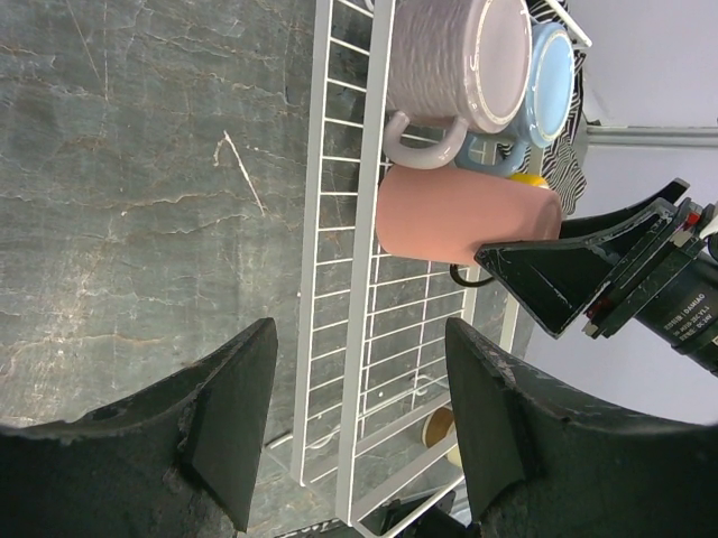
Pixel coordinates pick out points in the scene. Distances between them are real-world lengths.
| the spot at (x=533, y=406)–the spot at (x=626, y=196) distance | 95.7 cm. |
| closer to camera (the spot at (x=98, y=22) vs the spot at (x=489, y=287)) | The spot at (x=98, y=22). |
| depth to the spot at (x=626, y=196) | 87.5 cm. |
